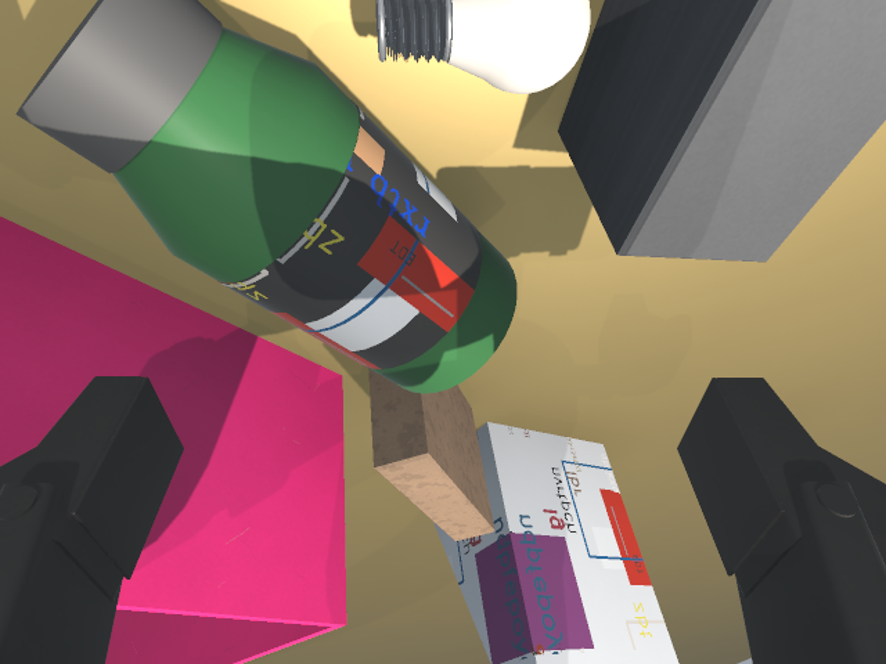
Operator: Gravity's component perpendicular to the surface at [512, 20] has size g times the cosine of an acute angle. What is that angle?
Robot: 35°.
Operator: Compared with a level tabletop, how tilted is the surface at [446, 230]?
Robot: 72°.
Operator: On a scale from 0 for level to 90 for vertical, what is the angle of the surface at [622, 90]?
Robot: 90°.
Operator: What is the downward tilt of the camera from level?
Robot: 39°.
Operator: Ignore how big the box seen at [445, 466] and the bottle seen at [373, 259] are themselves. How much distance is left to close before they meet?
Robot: 8 millimetres.
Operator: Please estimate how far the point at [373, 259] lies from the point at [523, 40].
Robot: 43 millimetres.
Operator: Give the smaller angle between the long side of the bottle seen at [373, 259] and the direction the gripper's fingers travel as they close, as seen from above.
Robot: 52°.
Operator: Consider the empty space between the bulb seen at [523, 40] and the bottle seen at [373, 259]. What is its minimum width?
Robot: 8 millimetres.
